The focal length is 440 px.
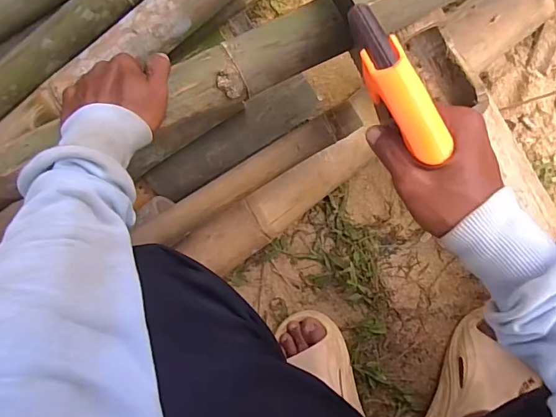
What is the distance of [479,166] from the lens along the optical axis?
11.53 inches

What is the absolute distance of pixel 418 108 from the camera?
0.989 feet

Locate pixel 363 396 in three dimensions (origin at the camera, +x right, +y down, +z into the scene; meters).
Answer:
(0.122, 0.266, 0.648)

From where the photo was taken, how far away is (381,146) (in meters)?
0.327

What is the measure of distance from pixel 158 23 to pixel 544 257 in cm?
45.1

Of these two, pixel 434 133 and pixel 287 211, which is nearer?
pixel 434 133

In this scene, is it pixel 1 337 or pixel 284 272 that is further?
pixel 284 272

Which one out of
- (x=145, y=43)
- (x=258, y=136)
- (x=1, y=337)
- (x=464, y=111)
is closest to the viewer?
(x=1, y=337)

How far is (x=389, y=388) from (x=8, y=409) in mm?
516

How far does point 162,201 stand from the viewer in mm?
558

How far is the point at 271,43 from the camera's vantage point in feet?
1.330

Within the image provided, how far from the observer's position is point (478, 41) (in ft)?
1.789

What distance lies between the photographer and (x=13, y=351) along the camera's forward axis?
0.269 metres

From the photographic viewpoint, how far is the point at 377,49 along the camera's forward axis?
322 mm

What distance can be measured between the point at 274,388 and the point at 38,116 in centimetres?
40.9

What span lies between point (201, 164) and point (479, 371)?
0.442 metres

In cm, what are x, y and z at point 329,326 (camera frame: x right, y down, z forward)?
(7.3, 16.6, 63.9)

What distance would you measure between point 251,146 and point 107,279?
29.0 centimetres

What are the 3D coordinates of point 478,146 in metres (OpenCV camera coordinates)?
(0.135, -0.043, 0.294)

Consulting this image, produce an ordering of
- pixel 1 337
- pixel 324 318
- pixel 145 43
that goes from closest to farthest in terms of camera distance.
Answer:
pixel 1 337, pixel 145 43, pixel 324 318

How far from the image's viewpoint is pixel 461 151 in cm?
29.2
